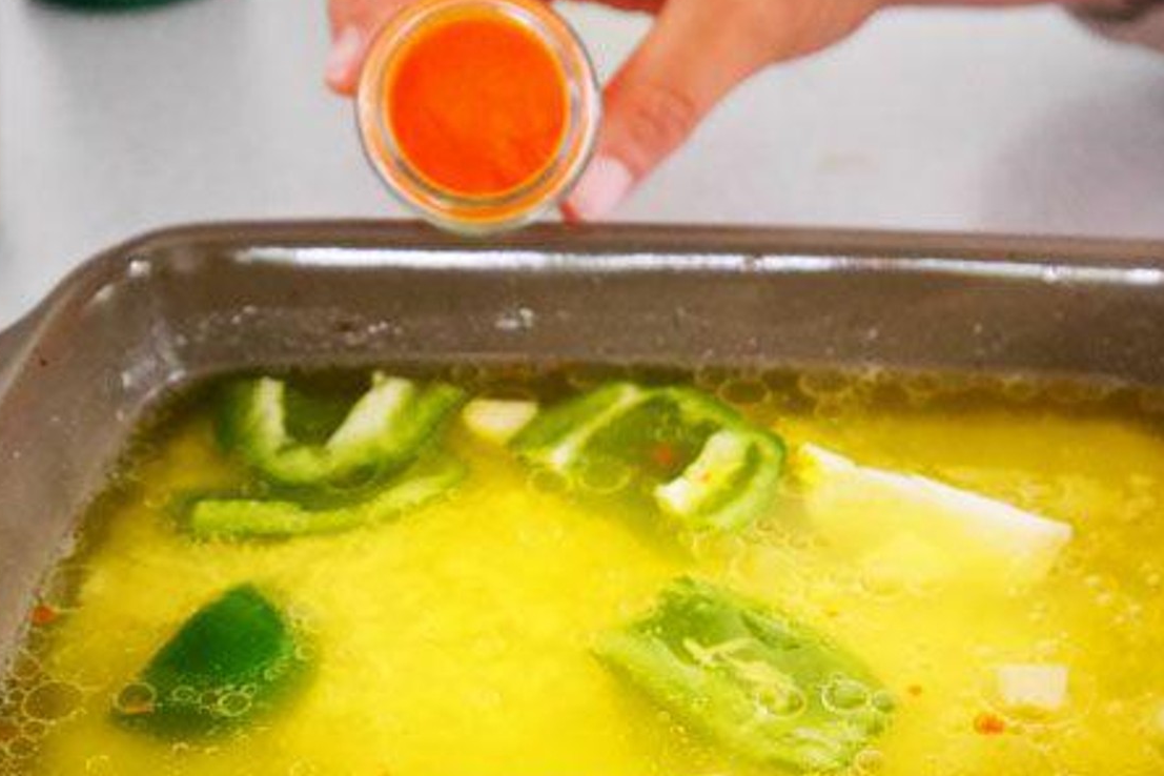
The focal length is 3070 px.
Operator: Camera-wise, point x=1136, y=27 or the green bell pepper slice at pixel x=749, y=679, which is closer?
Robot: the green bell pepper slice at pixel x=749, y=679
Operator: Looking at this photo, what's the depth of the small glass jar at pixel x=469, y=114?
Robot: 26 inches
Operator: What's the depth to the orange liquid in jar at pixel x=476, y=106?
Robot: 26 inches
Operator: Let me know the depth of point x=186, y=250.
Robot: 26 inches
Operator: How far from the camera would you say point x=956, y=616 is?
Robot: 24 inches
Operator: From the camera, how far is point x=119, y=96?
Robot: 33 inches
Operator: Give the 3D distance separating the green bell pepper slice at pixel x=749, y=679 and the small glass jar at pixel x=469, y=114.
Robot: 5 inches
